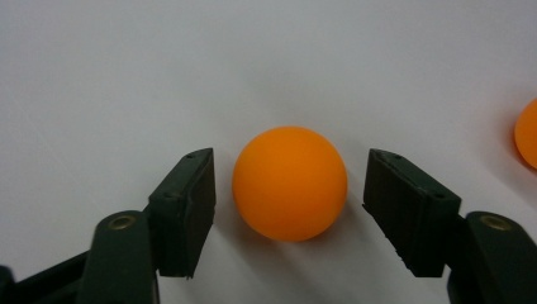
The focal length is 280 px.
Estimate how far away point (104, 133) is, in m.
0.121
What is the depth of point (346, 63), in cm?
14.1
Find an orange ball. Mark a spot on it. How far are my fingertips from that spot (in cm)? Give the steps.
Where the fingertips would meet: pixel (289, 167), depth ≈ 11.2 cm
Orange ball: pixel (290, 184), depth ≈ 8.3 cm
Ahead = object depth − fingertip depth = 8.3 − 11.2 = -2.9 cm
Right of the fingertips ≈ -0.2 cm
Down from the fingertips ≈ 0.3 cm
Distance = √(ahead² + right² + down²) = √((-2.9)² + (-0.2)² + 0.3²) = 2.9 cm
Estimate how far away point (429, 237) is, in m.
0.068
